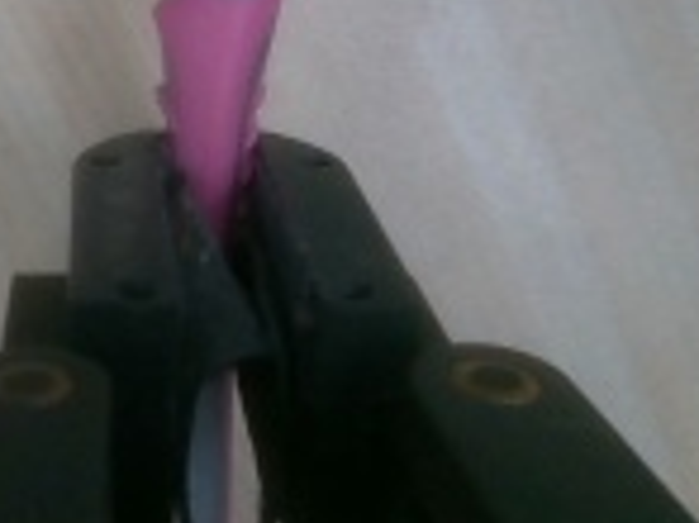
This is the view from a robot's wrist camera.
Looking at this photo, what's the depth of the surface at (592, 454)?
Roughly 7.1 cm.
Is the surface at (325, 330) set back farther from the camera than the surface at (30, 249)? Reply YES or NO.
NO.
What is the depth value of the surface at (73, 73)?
Roughly 12.2 cm.
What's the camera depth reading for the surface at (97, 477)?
Roughly 6.3 cm.
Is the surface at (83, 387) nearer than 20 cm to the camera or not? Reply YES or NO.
YES.
